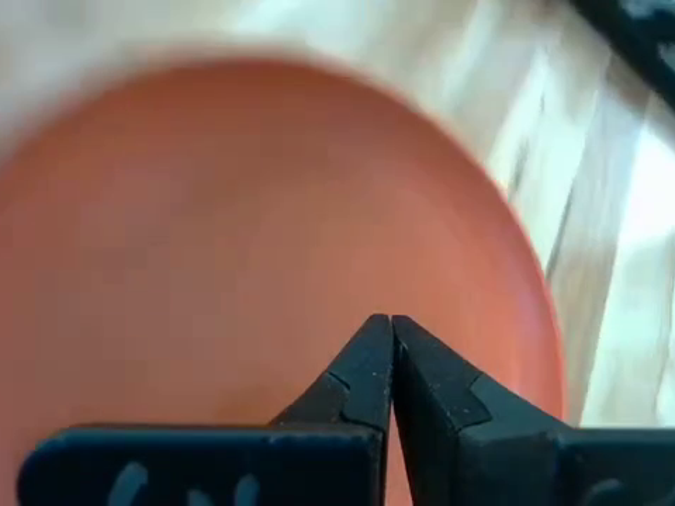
Which is the more faraway one, the spot at (123, 262) or the spot at (411, 176)? Answer: the spot at (411, 176)
how far away is the spot at (24, 267) from the camera in this shot Answer: around 131 millimeters
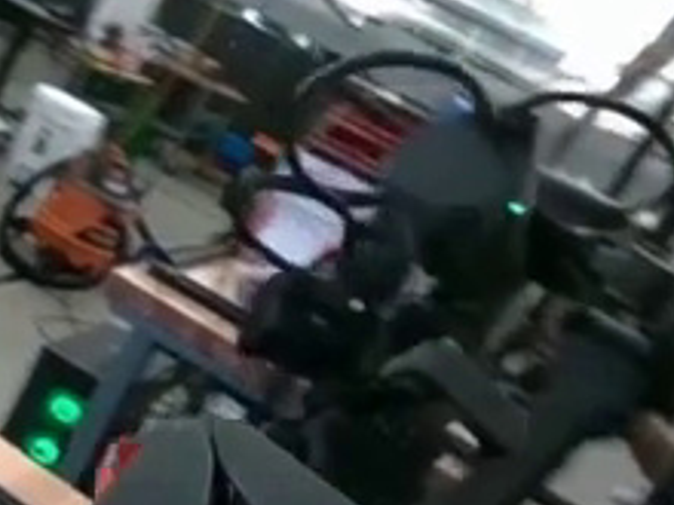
Which is the more faraway one, the spot at (387, 353) or the spot at (32, 295)? Answer: the spot at (32, 295)
how far away is the spot at (38, 65) from the camera in this shot Answer: around 5516 millimeters
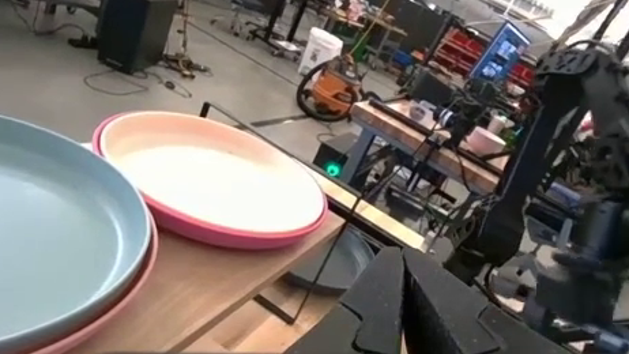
Which is the more faraway one, the spot at (267, 218) or the spot at (321, 313)? Answer: the spot at (321, 313)
how far away is the spot at (425, 26) from the camera in this shot Answer: around 4939 millimeters
